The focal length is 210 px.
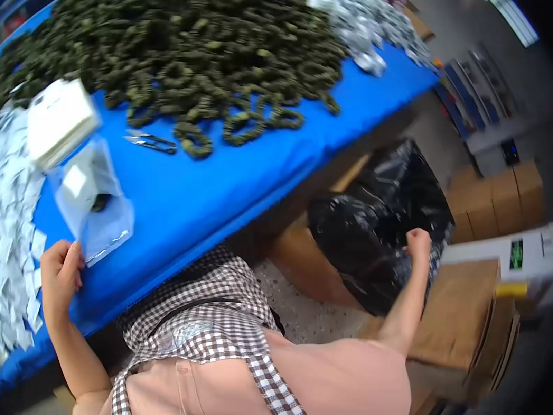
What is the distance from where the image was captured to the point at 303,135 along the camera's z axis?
395 mm

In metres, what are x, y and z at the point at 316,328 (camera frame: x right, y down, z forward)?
(0.266, 0.756, 1.167)

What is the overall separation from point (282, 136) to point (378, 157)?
0.440m

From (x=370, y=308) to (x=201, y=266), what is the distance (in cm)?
53.4

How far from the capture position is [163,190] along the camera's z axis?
27.9 cm

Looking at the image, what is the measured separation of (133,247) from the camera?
256 mm

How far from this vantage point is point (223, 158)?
0.325 m

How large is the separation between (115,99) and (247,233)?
0.982 meters

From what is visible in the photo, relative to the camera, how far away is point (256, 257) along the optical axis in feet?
3.859

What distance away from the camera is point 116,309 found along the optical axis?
0.245m

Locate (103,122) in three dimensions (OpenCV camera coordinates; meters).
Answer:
(-0.301, -0.152, 0.261)

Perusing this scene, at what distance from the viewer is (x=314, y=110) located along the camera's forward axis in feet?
1.361

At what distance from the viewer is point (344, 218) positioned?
45.4 centimetres

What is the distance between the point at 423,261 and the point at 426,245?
5.1 cm

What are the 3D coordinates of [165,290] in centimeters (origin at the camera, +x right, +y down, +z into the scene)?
(-24.9, 18.9, 40.8)

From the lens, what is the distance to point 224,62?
0.316 m

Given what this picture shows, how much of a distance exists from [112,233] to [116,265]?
0.049m

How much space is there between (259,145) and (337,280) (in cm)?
49.4
